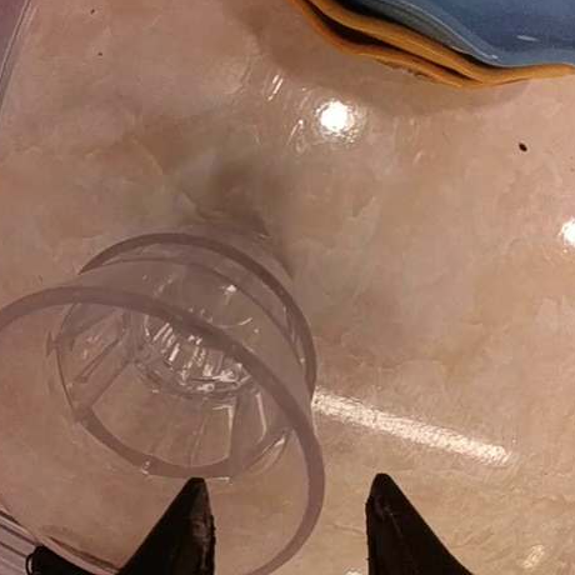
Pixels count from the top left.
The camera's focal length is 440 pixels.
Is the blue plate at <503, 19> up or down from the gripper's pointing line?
up
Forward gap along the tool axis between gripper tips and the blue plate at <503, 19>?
approximately 7.4 cm
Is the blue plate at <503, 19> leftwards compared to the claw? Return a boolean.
false
